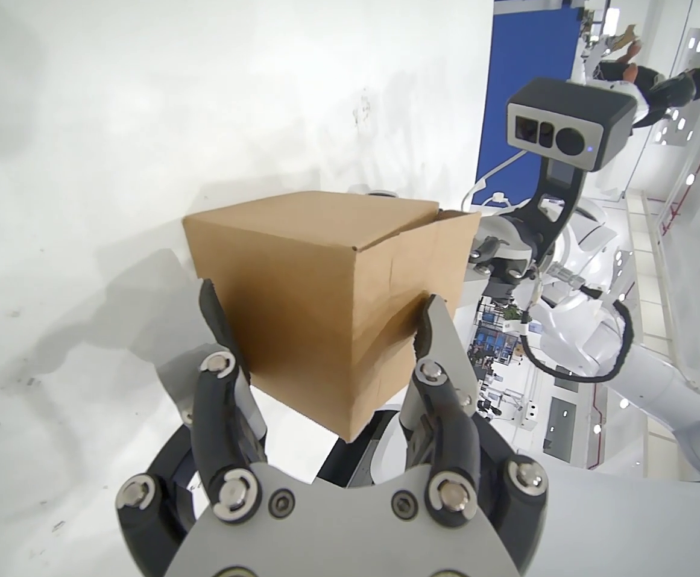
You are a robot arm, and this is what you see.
Between the carton at (280,250) and the spot at pixel (447,225), the lens is nearest to the carton at (280,250).
Between the spot at pixel (380,30) and the spot at pixel (154,15), the lens is nearest to the spot at pixel (154,15).
Between the spot at pixel (491,229) and the spot at pixel (138,93), the lens is nearest to the spot at pixel (138,93).
The 3D distance between the spot at pixel (447,225) and the carton at (280,250) comes to 69mm.
